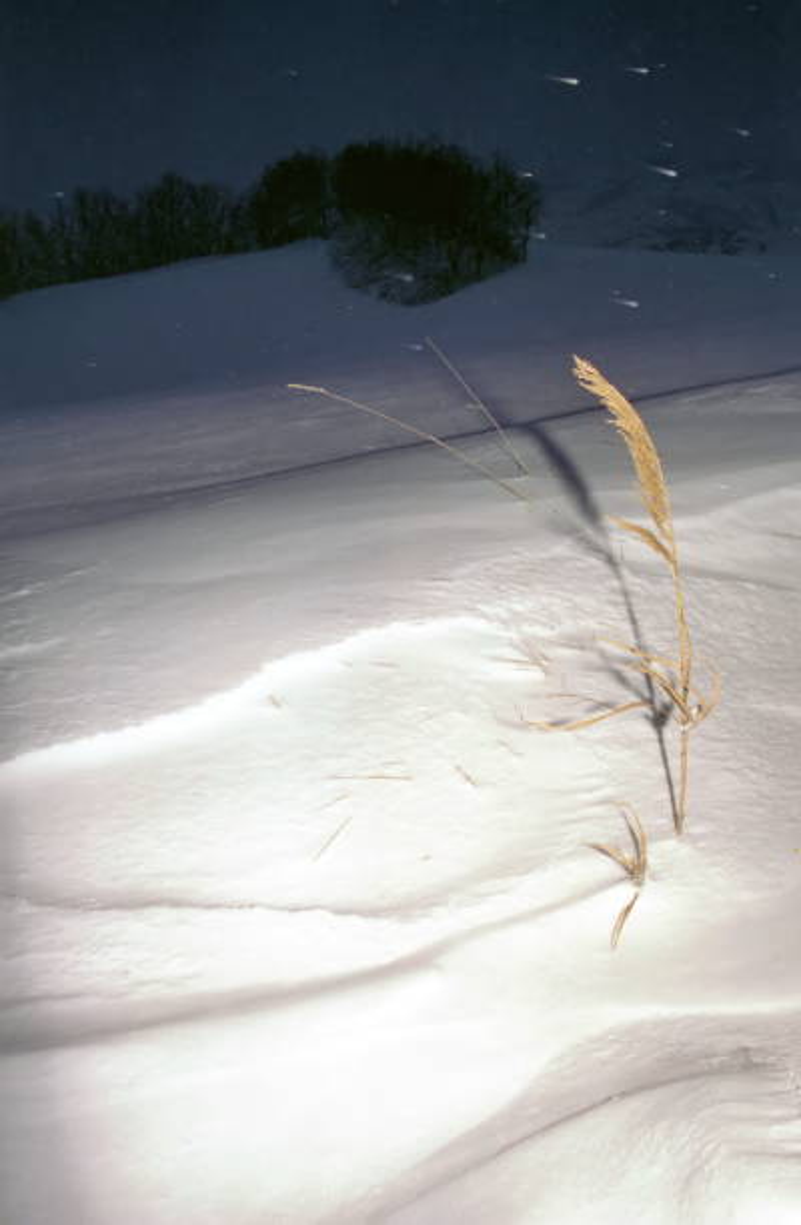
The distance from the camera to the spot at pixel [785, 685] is 8 feet.
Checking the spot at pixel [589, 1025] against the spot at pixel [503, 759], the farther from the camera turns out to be the spot at pixel [503, 759].
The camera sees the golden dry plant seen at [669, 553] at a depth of 7 feet.
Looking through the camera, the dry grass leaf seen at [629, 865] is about 7 feet away.
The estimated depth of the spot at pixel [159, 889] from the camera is 7 feet.
